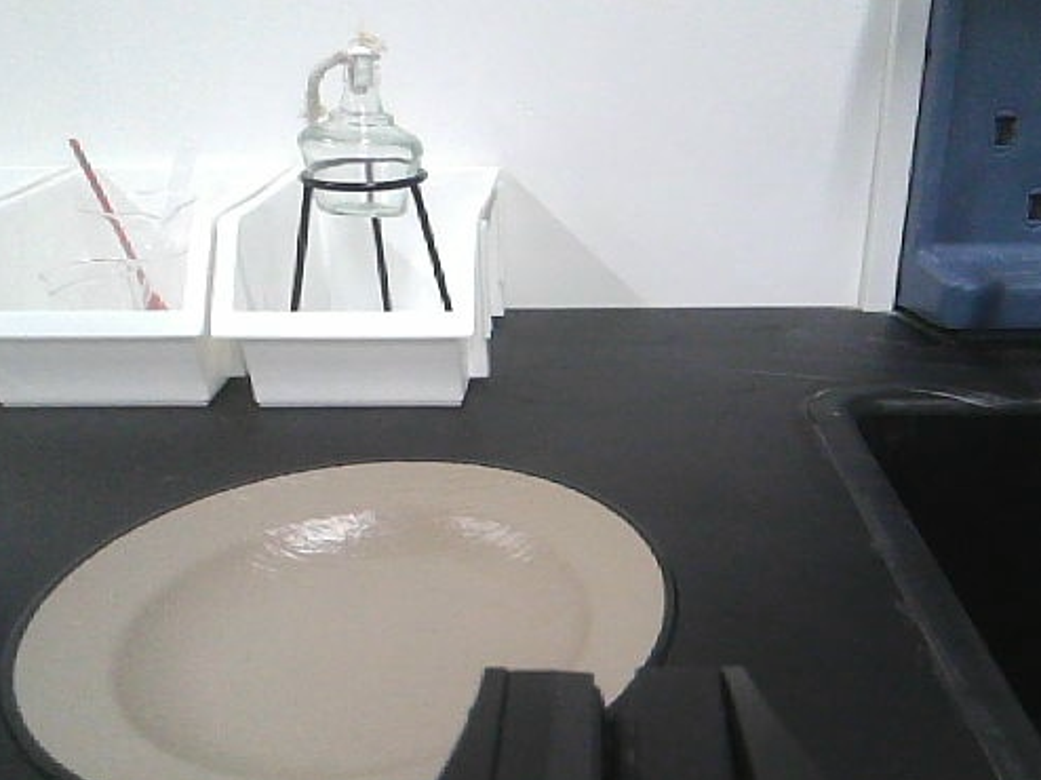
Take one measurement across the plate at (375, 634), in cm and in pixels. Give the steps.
Physical size ≈ 21.3 cm
Edges: (15, 697), (662, 585)
Apparent size = sqrt((662 - 15)^2 + (697 - 585)^2) = 657 px
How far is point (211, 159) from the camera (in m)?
0.794
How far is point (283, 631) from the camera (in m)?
0.398
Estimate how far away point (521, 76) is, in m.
0.780
